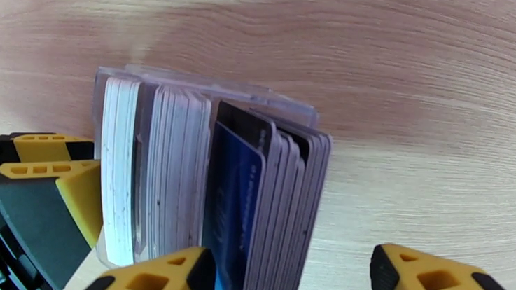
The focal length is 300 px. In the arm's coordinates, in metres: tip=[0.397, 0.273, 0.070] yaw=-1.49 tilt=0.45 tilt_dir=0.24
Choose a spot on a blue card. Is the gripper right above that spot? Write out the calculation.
Blue card: at (234, 203)
Spot straight below the gripper: (296, 261)
Error right in the image ≈ -0.017 m
Error up in the image ≈ 0.022 m
Image right, in the arm's axes = (cos(yaw), sin(yaw)) = (cos(-1.49), sin(-1.49)) = (0.081, -0.997)
Image up, in the arm's axes = (-sin(yaw), cos(yaw)) = (0.997, 0.081)
Move = error right × image right + error up × image up = -0.017 × (0.081, -0.997) + 0.022 × (0.997, 0.081) = (0.021, 0.019) m
Goal = tip + move = (0.397, 0.273) + (0.021, 0.019) = (0.418, 0.292) m
Distance to move = √(0.021² + 0.019²) = 0.028 m
Lined up (within 0.02 m)? 0.028 ≥ 0.02, so no
